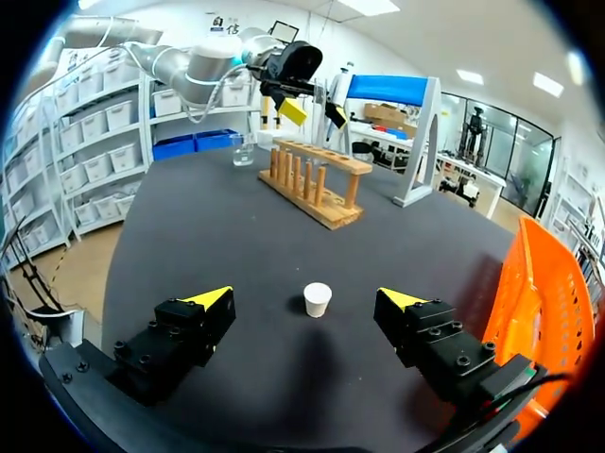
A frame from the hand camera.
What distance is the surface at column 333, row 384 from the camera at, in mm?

I'd say 104mm.

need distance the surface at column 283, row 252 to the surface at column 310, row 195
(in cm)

Best guess: 13.2cm.

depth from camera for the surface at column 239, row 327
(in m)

Somewhere near 0.140m.

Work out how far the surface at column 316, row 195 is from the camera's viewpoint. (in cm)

Approximately 28.8cm.

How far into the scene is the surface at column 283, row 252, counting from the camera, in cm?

I'd estimate 22.7cm.

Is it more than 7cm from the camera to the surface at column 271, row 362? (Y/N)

Y.

